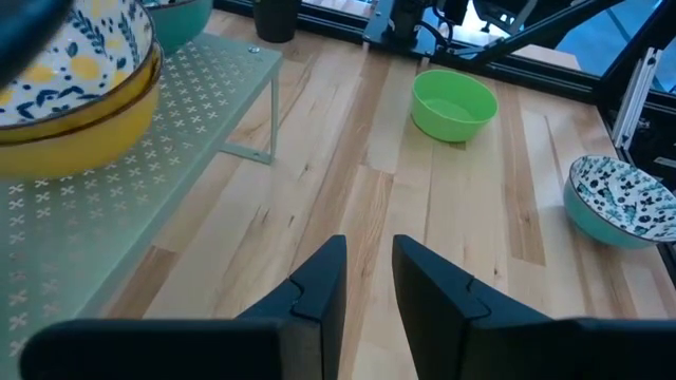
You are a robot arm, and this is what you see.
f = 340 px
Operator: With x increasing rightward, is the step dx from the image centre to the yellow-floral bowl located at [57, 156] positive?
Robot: no
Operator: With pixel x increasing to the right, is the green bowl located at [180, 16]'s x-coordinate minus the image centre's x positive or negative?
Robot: negative
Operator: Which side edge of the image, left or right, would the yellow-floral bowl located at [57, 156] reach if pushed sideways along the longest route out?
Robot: right
